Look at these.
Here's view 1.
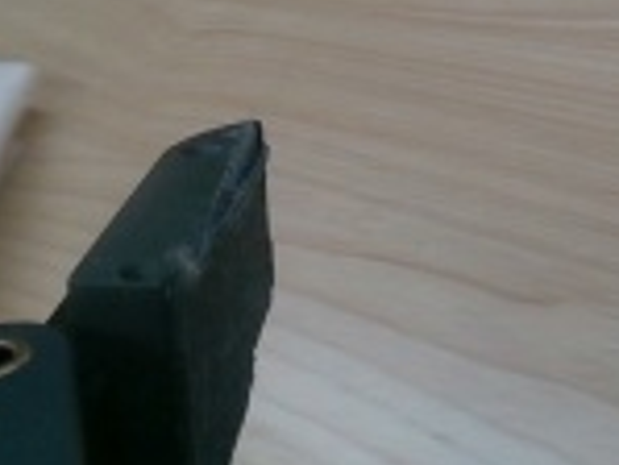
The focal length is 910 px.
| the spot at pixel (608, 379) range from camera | 16.6 cm |
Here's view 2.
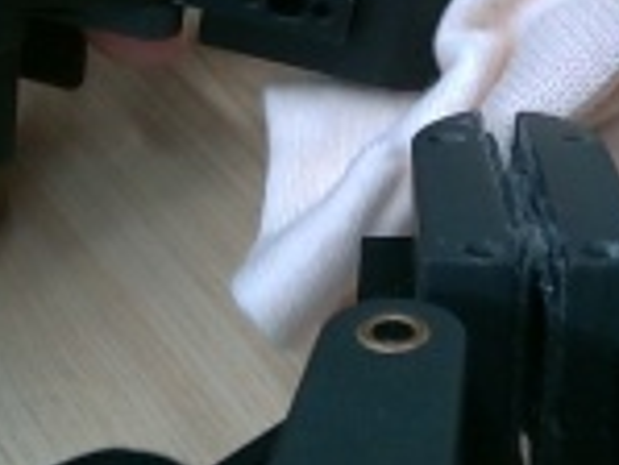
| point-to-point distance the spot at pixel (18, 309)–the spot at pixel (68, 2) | 7.7 cm |
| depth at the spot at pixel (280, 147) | 15.4 cm |
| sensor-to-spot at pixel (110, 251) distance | 17.9 cm |
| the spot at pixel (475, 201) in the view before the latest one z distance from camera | 20.1 cm |
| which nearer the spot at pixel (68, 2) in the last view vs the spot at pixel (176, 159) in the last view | the spot at pixel (68, 2) in the last view |
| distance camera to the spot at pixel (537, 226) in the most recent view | 8.1 cm |
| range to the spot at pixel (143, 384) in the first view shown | 7.4 cm |
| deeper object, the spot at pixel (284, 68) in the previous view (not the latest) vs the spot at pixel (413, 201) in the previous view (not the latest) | the spot at pixel (284, 68) in the previous view (not the latest) |
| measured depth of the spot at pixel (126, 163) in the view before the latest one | 24.7 cm |
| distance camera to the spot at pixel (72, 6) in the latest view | 12.9 cm |
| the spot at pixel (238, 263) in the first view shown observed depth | 8.6 cm |
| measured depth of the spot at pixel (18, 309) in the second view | 18.5 cm |
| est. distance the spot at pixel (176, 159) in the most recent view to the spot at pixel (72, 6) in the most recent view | 5.5 cm |
